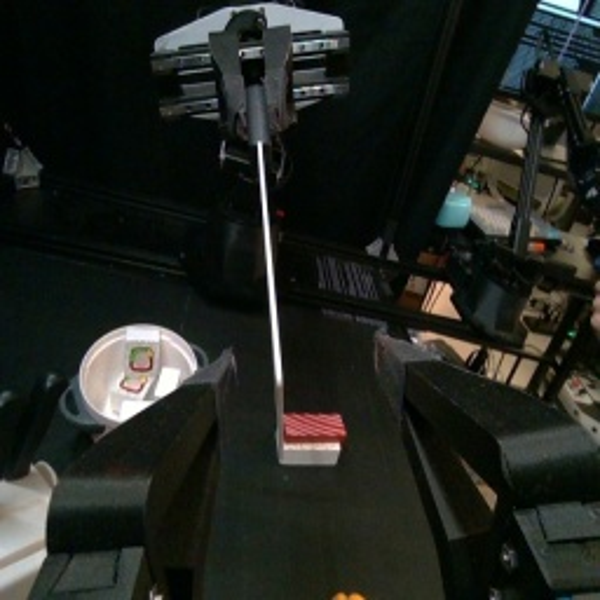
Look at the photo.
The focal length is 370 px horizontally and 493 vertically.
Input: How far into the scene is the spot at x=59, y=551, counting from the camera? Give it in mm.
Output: Roughly 68 mm from the viewpoint.
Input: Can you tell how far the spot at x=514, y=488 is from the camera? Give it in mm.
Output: Estimated at 71 mm.
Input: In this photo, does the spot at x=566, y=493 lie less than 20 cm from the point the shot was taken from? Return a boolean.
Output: True
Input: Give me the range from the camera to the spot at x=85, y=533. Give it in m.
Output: It's roughly 0.068 m from the lens.
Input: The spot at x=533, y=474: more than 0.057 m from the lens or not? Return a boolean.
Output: True
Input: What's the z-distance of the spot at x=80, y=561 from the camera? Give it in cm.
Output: 6.8 cm, roughly.
